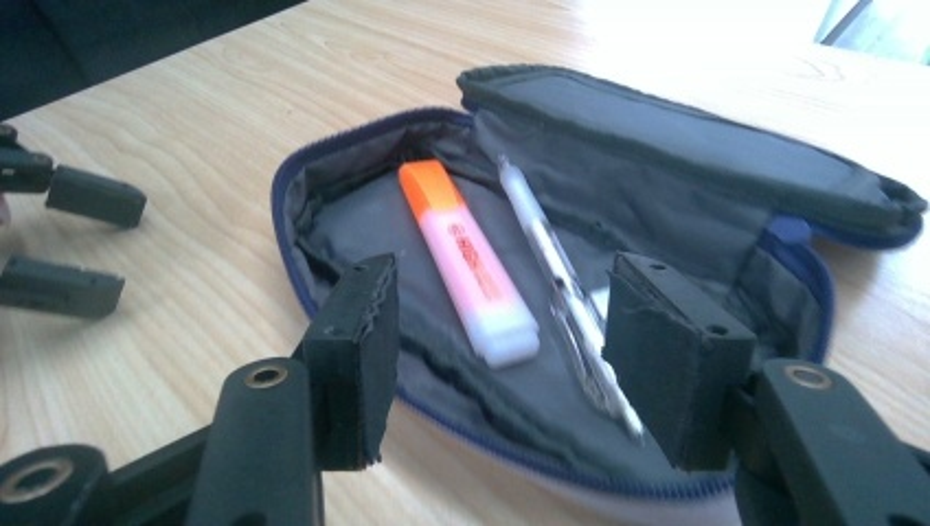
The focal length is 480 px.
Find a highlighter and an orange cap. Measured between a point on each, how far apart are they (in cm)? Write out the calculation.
Highlighter: at (498, 323), depth ≈ 17.6 cm
Orange cap: at (428, 185), depth ≈ 23.5 cm
Difference in the image plane ≈ 6.8 cm
Depth difference = 23.5 - 17.6 = 5.9 cm
Straight-line distance = sqrt(difference in the image plane^2 + depth difference^2) = sqrt(6.8^2 + 5.9^2) = 9.0 cm
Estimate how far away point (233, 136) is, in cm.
32.0
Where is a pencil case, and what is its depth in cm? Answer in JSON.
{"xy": [672, 185], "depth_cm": 20.0}
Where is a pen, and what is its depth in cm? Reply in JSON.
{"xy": [573, 305], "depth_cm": 18.2}
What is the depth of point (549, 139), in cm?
23.7
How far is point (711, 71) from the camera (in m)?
0.329
